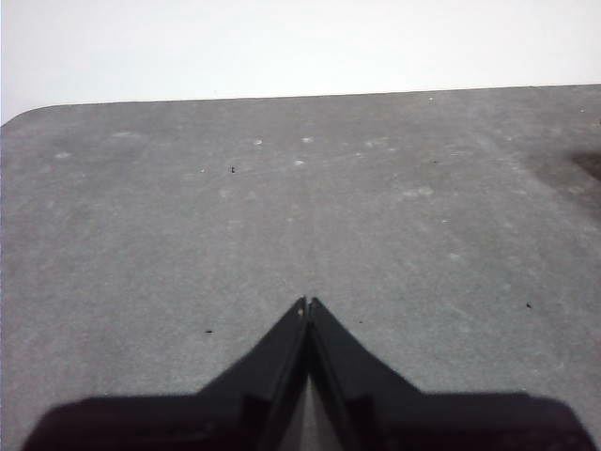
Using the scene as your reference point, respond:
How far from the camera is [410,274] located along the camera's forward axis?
32.1 cm

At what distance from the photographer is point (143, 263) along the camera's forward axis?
33.5 cm

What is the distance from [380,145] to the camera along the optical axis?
53.3 cm

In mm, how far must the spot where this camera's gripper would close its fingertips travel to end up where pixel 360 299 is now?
172

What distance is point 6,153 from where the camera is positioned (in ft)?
1.694

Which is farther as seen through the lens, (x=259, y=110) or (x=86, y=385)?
(x=259, y=110)

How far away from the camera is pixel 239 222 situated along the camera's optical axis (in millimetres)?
385

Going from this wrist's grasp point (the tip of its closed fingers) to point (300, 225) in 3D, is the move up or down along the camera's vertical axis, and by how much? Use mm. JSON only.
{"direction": "up", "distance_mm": 28}

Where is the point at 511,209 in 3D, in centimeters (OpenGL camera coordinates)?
(18.9, 1.5, -39.8)

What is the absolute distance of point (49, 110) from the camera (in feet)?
2.131

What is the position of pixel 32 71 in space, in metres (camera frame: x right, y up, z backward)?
(-0.415, 0.233, -0.645)

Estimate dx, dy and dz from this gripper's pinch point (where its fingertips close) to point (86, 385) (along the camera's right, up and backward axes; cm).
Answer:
(-12.5, -6.3, -10.9)

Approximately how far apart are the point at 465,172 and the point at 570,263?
16.3 centimetres

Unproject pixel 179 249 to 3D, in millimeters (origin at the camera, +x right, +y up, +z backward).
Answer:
(-105, -19, -350)

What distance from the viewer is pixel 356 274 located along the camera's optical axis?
0.322 m

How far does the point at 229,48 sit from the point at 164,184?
1.018 feet

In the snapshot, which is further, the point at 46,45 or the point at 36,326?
the point at 46,45

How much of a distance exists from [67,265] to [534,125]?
57.8cm

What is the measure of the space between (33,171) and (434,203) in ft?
1.415

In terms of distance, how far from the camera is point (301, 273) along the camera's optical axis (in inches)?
12.74

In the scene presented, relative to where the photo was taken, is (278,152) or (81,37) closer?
(278,152)

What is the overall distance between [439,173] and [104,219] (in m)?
0.340

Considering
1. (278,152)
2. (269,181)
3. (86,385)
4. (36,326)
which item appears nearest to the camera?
(86,385)

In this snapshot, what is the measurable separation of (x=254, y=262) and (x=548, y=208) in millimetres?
279

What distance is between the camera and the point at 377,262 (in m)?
0.334

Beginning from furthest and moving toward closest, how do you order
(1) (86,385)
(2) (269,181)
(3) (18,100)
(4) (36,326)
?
(3) (18,100), (2) (269,181), (4) (36,326), (1) (86,385)

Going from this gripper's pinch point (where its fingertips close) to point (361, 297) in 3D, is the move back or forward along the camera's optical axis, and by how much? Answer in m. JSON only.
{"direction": "forward", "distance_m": 0.168}
